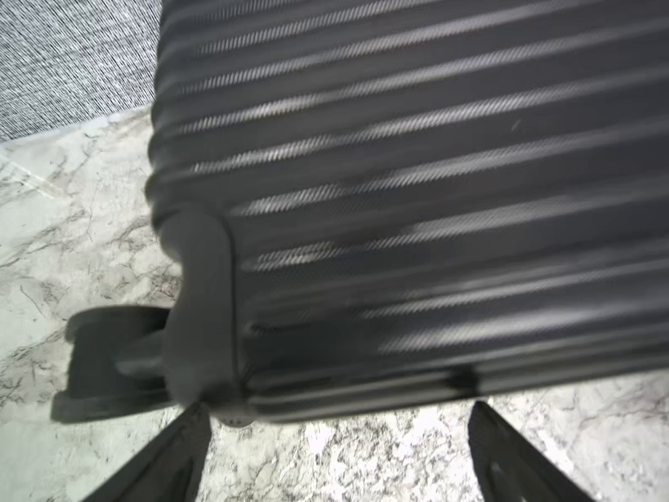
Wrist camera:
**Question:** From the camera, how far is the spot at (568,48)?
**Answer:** 0.108 metres

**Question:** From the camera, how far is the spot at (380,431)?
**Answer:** 0.260 metres

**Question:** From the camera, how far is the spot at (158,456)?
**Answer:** 0.068 metres

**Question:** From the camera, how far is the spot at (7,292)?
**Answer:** 0.341 metres

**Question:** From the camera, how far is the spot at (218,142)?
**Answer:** 0.112 metres

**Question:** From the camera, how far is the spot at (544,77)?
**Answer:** 0.107 metres

